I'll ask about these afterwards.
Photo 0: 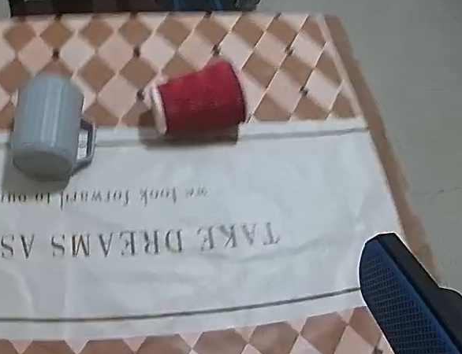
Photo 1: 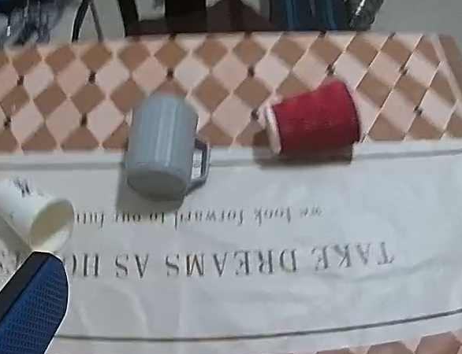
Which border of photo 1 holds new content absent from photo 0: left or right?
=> Left
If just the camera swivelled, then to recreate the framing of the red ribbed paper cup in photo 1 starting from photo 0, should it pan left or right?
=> Left
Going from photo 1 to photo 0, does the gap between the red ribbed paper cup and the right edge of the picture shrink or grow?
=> Grow
